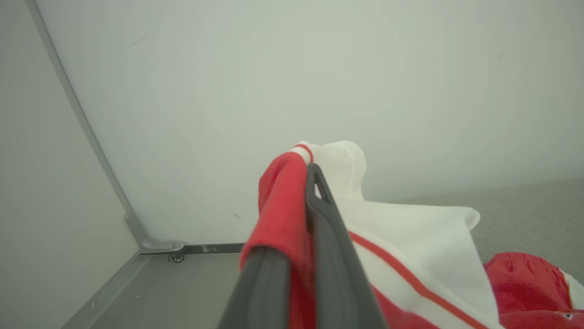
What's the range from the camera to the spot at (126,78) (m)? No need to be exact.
Around 0.77 m.

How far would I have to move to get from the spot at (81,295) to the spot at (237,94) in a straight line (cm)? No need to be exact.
Around 92 cm.

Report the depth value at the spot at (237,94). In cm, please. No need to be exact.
Around 72 cm.

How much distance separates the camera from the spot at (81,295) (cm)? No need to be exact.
Around 79 cm.

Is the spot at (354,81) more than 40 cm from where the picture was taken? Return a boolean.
True

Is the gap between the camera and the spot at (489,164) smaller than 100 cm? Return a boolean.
True

